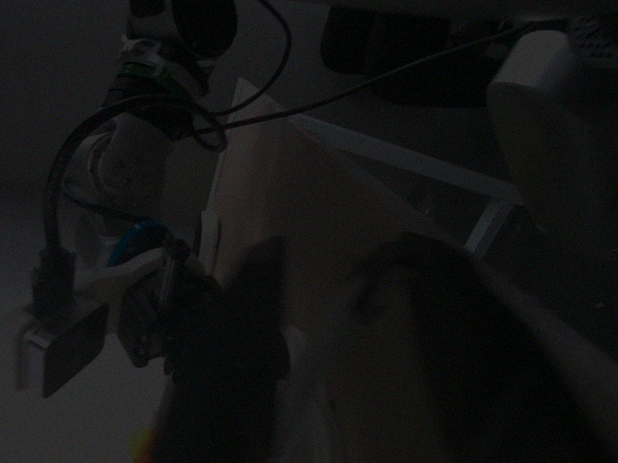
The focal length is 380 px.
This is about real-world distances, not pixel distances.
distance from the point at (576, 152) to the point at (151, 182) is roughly 11.5 inches
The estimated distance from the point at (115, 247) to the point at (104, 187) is 1.6 inches.
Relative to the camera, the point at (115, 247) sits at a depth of 9.4 inches.
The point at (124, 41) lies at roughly 11.5 inches from the camera.
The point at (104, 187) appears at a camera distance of 9.7 inches.
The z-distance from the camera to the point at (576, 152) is 10.1 inches.
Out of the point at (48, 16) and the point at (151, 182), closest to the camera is the point at (151, 182).
